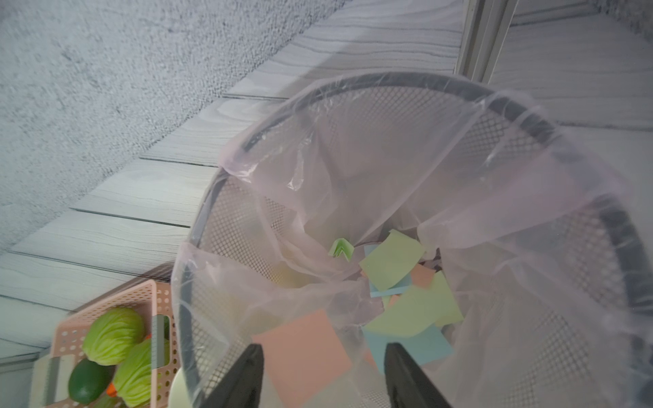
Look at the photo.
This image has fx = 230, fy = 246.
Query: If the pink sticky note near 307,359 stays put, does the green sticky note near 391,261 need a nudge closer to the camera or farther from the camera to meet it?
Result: Closer.
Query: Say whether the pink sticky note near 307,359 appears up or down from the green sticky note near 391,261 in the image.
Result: Down.
